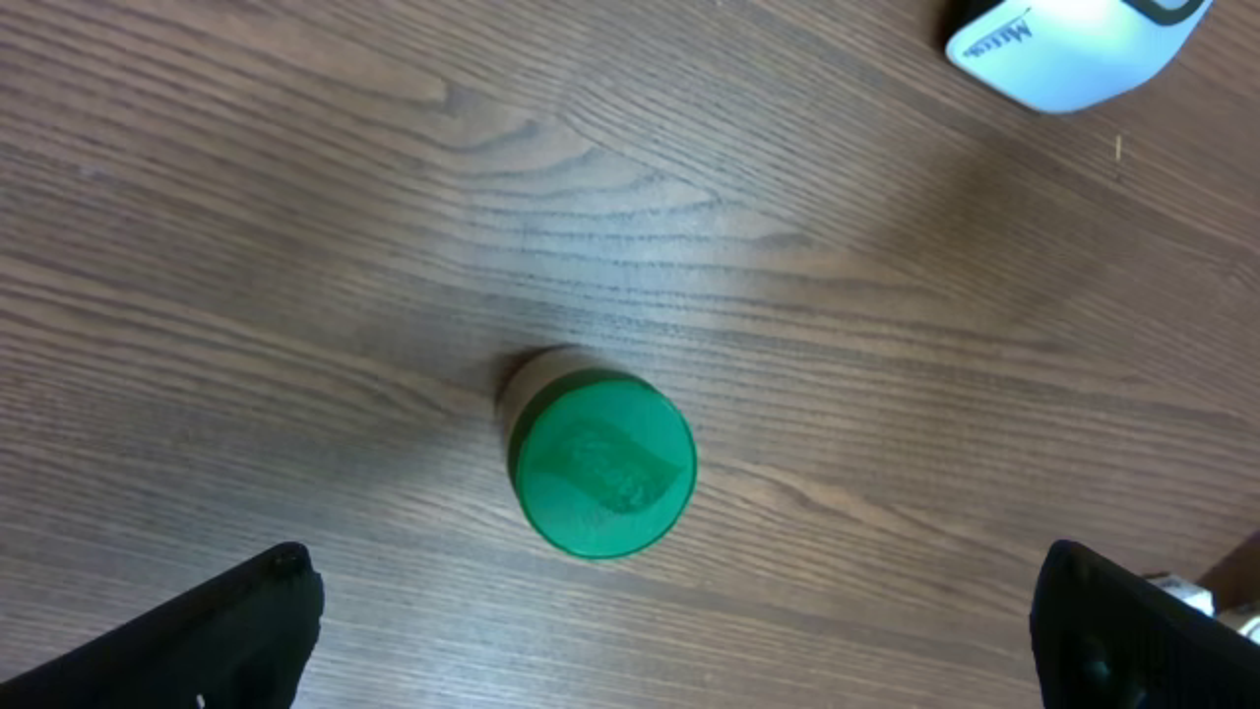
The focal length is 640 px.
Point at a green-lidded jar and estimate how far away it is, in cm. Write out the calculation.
Position in the image: (601, 444)
Endpoints: (528, 517), (654, 390)
Span in the image = sqrt((654 - 528)^2 + (517 - 390)^2) = 179 px
Actual span: about 6.1 cm
Distance from the camera = focal length * actual span / span in the image = 640 * 6.1 / 179 = 21.8 cm
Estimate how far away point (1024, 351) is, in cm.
37.3
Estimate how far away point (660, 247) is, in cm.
30.5
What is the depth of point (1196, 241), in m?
0.40
